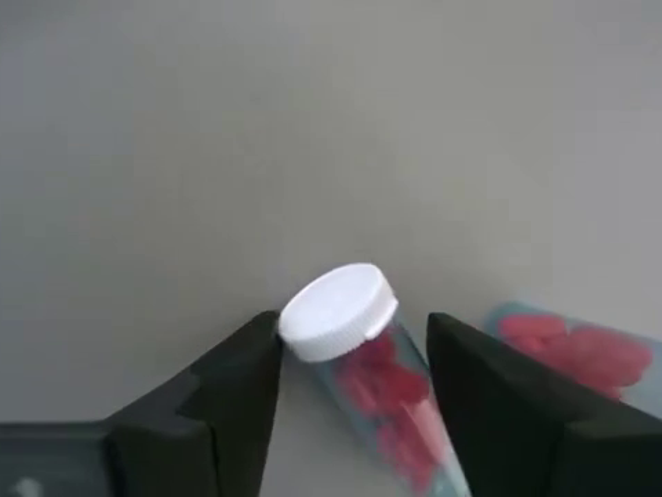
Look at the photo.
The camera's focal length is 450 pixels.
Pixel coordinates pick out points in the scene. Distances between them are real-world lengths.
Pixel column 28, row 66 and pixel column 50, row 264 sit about 4cm from each other.
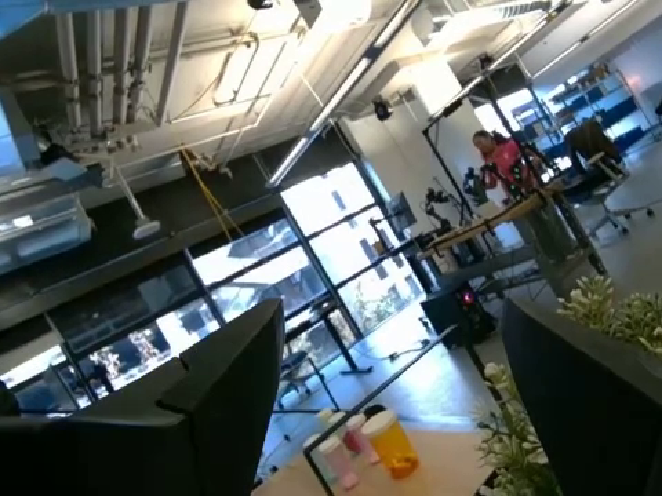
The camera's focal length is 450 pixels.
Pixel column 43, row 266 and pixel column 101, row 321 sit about 71cm from each other.
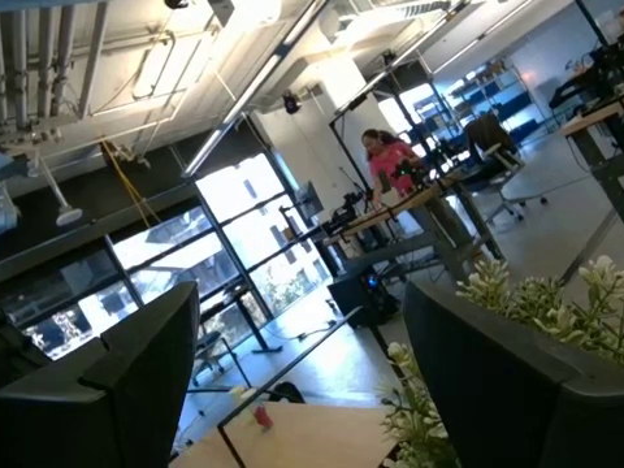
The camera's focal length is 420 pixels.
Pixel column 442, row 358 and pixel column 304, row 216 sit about 438cm from each other.
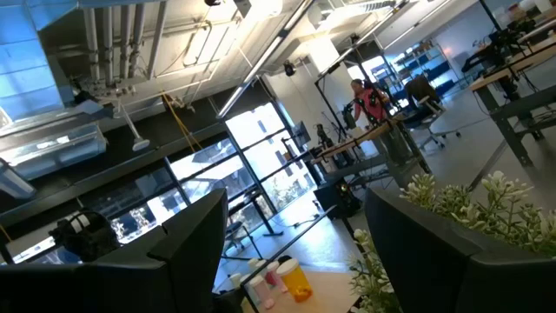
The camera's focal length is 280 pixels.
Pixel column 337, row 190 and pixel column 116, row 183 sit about 313cm from each other.
